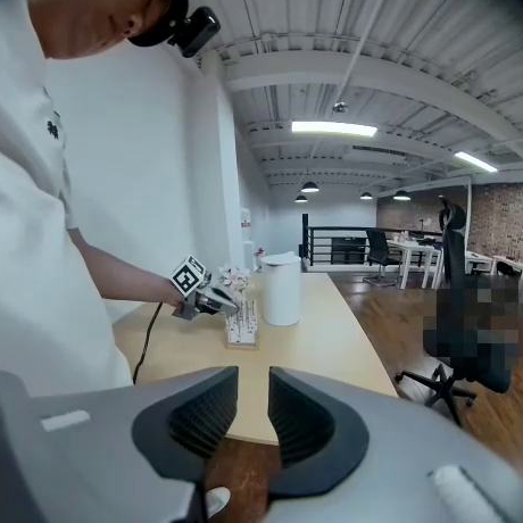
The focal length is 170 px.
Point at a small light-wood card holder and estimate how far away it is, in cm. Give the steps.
Pixel: (241, 341)
Edge pixels: (226, 325), (257, 325)
Size in the image = 257 − 226 = 31 px
True size ≈ 8.7 cm
Distance = focal length × true size / size in the image = 170 × 8.7 / 31 = 47.7 cm
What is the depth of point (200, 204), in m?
1.39
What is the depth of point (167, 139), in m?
0.93
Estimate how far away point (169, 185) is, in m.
1.04
